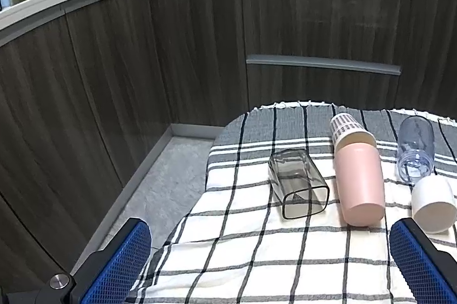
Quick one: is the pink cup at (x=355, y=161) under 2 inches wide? no
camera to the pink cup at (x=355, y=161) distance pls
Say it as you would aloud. sixteen inches
